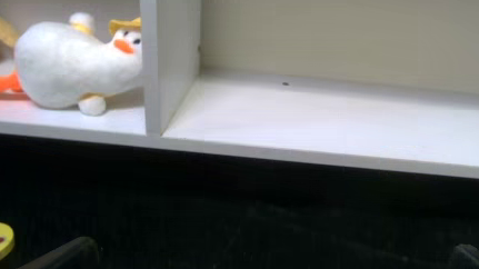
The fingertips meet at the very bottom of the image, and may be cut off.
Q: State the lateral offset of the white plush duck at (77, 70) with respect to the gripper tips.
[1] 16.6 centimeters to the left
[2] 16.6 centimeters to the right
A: 1
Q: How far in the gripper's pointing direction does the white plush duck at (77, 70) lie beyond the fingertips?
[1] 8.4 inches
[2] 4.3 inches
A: 1
